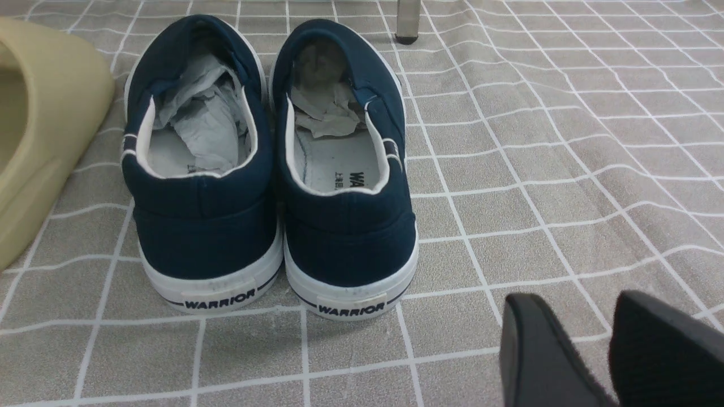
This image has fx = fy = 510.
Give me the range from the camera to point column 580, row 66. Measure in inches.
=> 18.5 in
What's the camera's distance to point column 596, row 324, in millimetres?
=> 262 mm
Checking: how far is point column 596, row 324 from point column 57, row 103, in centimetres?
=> 32.3 cm
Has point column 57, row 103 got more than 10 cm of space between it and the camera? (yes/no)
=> yes
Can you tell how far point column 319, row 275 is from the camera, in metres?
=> 0.245 m
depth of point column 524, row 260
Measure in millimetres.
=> 293 mm
